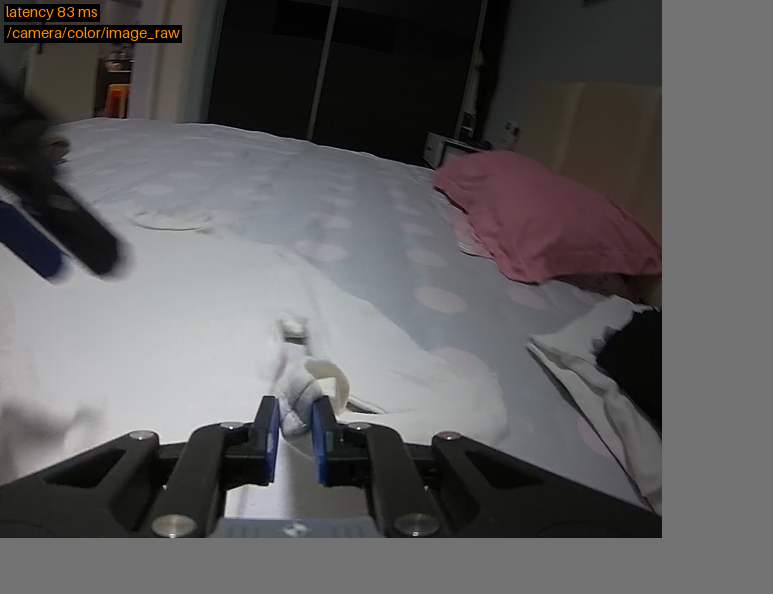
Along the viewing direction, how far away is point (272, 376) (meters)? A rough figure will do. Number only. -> 0.3
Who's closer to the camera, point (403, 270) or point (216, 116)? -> point (403, 270)
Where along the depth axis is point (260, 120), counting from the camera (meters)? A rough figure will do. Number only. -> 2.5
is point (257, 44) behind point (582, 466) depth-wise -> Yes
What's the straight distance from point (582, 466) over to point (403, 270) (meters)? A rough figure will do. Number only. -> 0.4
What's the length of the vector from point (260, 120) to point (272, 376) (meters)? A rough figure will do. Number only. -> 2.5
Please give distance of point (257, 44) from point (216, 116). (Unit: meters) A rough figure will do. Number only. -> 0.6
